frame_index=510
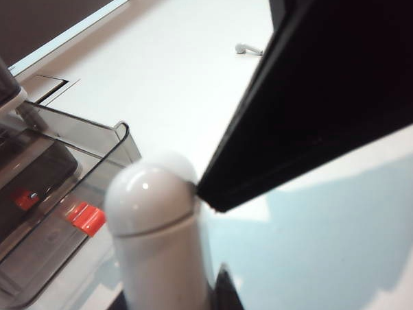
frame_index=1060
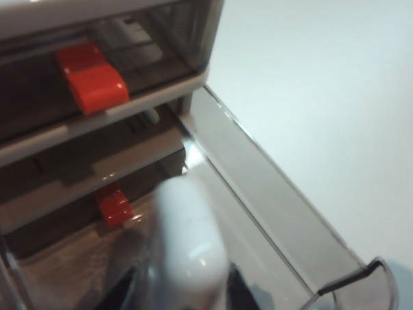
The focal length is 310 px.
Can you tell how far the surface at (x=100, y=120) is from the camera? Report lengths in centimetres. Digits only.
12.6
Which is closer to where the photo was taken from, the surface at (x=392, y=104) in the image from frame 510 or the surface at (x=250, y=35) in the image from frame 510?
surface at (x=392, y=104) in the image from frame 510
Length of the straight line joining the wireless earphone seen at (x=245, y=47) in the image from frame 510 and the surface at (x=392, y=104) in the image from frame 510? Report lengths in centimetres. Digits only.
40.2
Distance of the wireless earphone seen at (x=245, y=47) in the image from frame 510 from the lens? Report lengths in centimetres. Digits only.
44.6
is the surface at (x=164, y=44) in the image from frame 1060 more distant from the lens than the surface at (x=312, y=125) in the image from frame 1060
no
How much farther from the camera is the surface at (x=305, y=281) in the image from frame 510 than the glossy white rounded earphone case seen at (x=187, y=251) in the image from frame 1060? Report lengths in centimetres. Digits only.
12.7
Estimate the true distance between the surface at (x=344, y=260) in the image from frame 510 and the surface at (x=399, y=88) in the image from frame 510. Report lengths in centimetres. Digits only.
17.7
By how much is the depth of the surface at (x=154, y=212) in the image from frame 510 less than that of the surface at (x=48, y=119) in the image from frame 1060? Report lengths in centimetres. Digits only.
4.6
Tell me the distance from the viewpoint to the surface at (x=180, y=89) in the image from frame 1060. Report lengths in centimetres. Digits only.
14.5
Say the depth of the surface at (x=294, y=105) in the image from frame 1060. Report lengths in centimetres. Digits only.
30.2
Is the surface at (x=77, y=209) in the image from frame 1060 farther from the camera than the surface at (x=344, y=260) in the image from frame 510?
no
